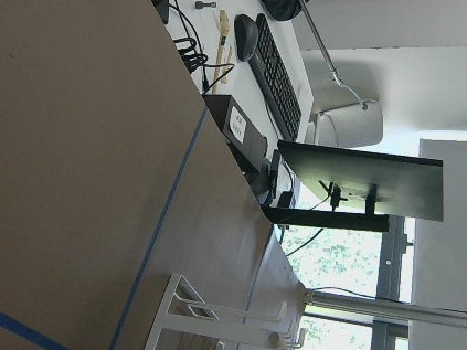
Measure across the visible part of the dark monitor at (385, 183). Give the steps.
Actual size ≈ 31.0 cm
Edge pixels: (294, 172), (441, 190)
Size in the image = √((441 - 294)² + (190 - 172)²) = 148 px
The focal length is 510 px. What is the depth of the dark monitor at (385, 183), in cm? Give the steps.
Depth = focal length × actual size / size in the image = 510 × 31.0 / 148 = 106.8 cm
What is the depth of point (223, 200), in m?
0.883
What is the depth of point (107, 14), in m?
0.578
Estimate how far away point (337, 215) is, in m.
1.202
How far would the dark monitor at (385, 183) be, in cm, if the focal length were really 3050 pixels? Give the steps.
Depth = focal length × actual size / size in the image = 3050 × 31.0 / 148 = 638.9 cm
